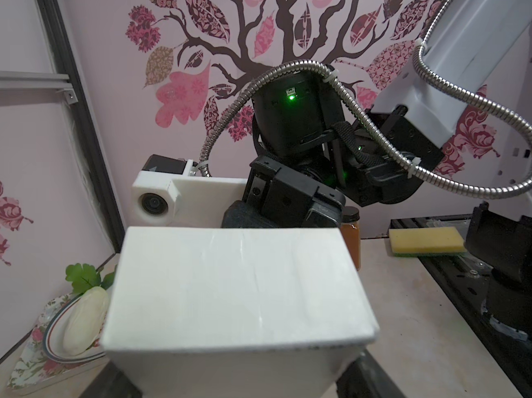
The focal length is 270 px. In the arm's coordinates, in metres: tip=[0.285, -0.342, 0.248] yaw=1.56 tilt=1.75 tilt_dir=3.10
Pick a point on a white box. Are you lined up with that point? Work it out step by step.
White box: pixel (241, 320)
Where the gripper would land if lowered straight down: (235, 354)
Gap right in the image: about 0.006 m
Gap up in the image: about -0.023 m (as if seen from straight overhead; perspective puts the point's pixel above the landing spot)
Image right, in the arm's axes = (cos(yaw), sin(yaw)) = (cos(1.56), sin(1.56)) = (0.011, 1.000)
Image up, in the arm's axes = (-sin(yaw), cos(yaw)) = (-1.000, 0.011)
Move = gap right * image right + gap up * image up = 0.006 * (0.011, 1.000) + (-0.023) * (-1.000, 0.011) = (0.023, 0.006) m
Target = tip + move = (0.285, -0.342) + (0.023, 0.006) = (0.308, -0.336) m
Length of the move = sqrt(0.023^2 + 0.006^2) = 0.024 m
Lined up (within 0.02 m)? 0.024 >= 0.02, so no
